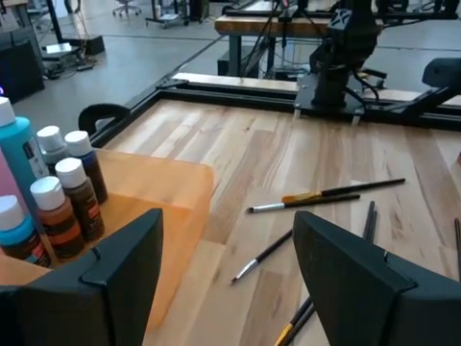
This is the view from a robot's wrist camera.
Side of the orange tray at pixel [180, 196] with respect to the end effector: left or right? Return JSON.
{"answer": "left"}
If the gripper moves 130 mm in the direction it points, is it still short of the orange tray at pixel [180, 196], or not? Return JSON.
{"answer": true}
